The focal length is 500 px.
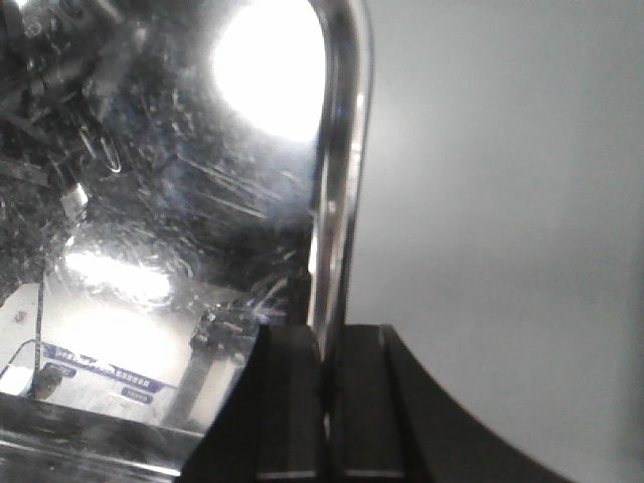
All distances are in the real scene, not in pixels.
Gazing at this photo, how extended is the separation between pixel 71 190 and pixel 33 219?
1.8cm

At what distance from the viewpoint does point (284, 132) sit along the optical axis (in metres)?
0.16

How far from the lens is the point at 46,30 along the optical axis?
159 mm

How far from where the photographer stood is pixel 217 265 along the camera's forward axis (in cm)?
17.7

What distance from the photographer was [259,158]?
0.533 ft

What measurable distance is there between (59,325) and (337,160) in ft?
0.38

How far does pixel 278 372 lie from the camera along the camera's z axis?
9.7 centimetres

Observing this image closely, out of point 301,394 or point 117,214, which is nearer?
point 301,394

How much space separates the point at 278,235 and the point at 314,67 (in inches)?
2.21

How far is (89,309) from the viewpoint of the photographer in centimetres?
18.1

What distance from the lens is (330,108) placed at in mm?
162

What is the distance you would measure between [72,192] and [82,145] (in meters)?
0.02

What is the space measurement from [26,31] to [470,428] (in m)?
0.17

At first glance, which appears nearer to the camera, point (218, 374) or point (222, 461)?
point (222, 461)

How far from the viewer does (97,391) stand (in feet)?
0.61

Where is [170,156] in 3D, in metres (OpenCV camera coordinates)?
(-0.051, -0.023, 0.167)

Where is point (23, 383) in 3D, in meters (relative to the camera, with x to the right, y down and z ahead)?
(-0.111, 0.059, 0.185)

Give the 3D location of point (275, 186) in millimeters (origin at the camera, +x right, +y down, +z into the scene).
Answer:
(-16, -13, 165)

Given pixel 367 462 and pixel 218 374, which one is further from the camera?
pixel 218 374

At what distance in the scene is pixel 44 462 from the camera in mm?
187

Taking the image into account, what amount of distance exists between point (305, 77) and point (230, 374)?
108 millimetres
